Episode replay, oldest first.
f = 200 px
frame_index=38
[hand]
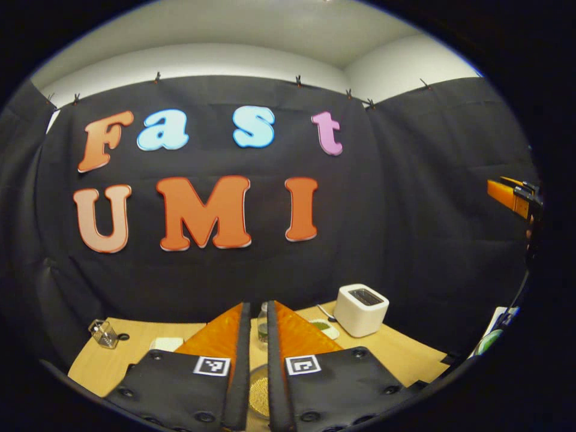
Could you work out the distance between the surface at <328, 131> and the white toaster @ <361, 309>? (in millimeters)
847 mm
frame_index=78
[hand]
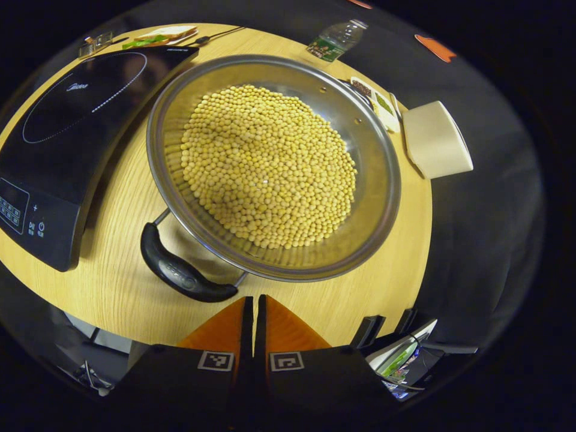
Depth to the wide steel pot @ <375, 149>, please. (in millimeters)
222 mm
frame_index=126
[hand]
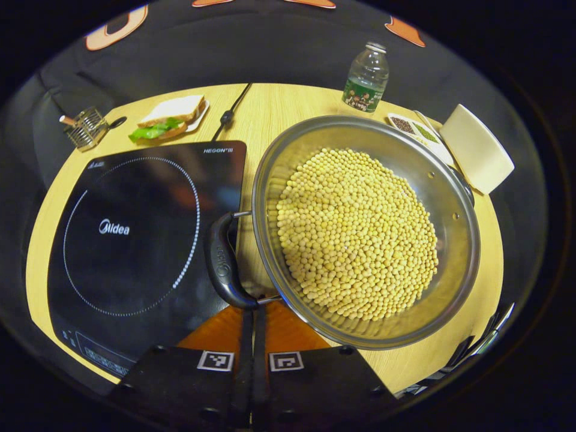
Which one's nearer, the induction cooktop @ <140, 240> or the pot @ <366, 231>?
the induction cooktop
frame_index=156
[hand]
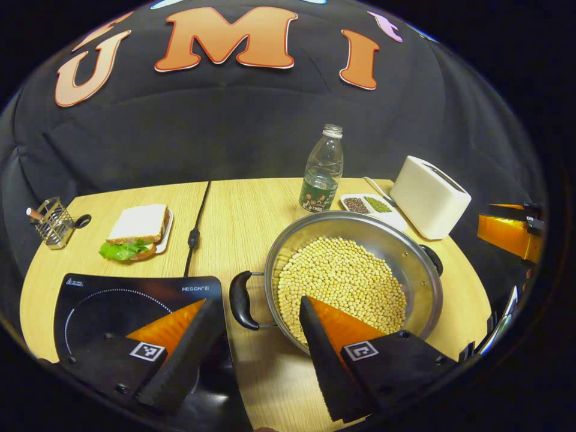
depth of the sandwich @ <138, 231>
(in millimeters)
144 mm
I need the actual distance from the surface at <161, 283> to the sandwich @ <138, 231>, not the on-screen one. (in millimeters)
75 mm
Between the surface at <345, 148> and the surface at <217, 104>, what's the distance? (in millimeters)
309 mm
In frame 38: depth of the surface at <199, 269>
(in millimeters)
594 mm
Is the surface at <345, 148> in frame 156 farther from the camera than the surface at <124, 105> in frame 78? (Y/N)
Y
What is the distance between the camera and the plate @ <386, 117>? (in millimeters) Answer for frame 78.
350 mm
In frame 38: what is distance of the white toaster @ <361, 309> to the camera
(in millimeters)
518 mm
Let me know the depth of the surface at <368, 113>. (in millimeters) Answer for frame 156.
358 mm
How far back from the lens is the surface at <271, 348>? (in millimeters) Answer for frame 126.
66 mm
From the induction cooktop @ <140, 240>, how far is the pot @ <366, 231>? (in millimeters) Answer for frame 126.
225 mm
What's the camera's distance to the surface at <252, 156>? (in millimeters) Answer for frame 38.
667 mm
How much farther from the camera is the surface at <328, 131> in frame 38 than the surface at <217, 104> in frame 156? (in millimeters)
544 mm
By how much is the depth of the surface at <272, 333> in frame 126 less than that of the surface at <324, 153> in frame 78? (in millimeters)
147 mm
